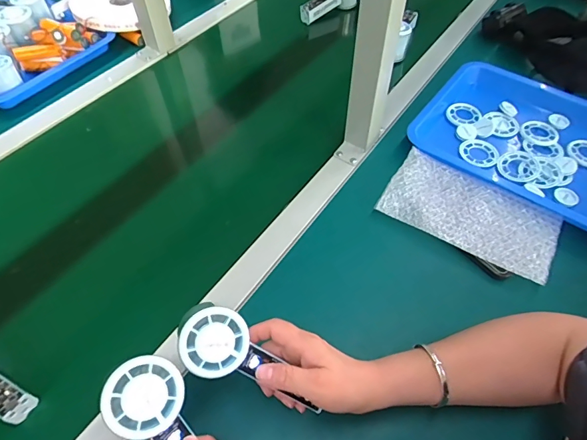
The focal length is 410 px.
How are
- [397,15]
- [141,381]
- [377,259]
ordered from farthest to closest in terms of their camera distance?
[377,259] > [397,15] > [141,381]

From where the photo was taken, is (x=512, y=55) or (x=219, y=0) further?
(x=219, y=0)

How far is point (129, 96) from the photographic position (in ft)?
2.394

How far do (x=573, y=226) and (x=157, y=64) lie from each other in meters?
0.735

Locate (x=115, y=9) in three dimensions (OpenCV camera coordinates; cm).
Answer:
(-33.3, -39.5, 78.7)

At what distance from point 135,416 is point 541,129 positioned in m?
0.700

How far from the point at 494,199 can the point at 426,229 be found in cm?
11.4

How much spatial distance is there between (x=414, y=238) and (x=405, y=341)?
0.130 m

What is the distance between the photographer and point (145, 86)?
2.477 ft

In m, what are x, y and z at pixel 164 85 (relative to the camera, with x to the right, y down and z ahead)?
(-0.246, -0.257, 0.798)

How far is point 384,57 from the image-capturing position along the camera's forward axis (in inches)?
19.60

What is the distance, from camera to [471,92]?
697 mm

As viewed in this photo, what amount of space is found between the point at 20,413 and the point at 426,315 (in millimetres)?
437

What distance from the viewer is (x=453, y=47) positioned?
76.5 centimetres

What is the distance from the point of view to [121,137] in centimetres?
72.0

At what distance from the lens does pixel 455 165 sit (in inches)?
23.15

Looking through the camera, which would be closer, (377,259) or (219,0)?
(377,259)

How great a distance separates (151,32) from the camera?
747 mm

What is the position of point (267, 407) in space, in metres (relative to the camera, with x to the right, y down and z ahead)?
(-0.025, 0.184, 0.406)

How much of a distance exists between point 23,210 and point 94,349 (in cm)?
32.3

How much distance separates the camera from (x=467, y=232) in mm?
518

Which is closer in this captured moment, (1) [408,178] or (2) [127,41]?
(1) [408,178]

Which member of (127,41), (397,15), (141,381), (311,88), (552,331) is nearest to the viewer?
(141,381)
